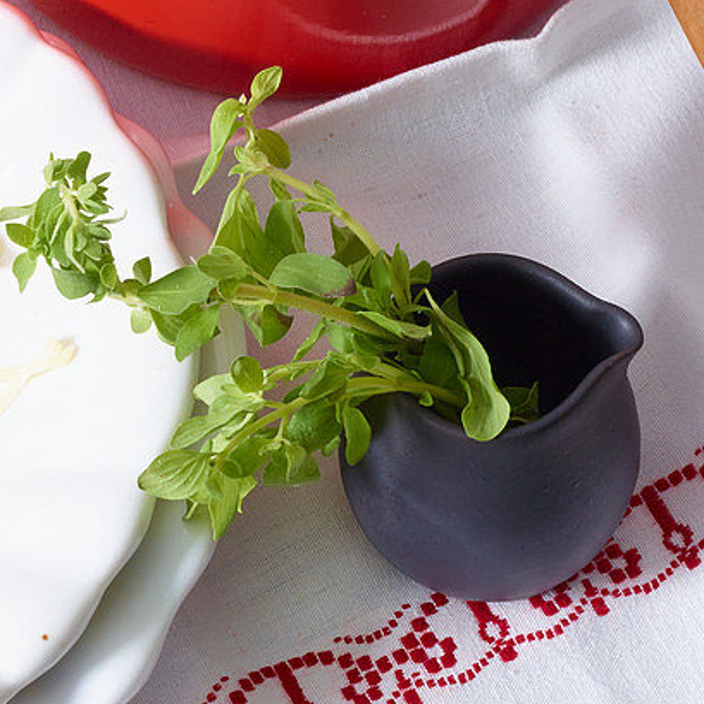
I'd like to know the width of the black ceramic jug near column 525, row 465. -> 5.9 cm
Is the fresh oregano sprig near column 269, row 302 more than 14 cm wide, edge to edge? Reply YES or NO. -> NO
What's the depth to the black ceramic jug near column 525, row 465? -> 54.3 cm
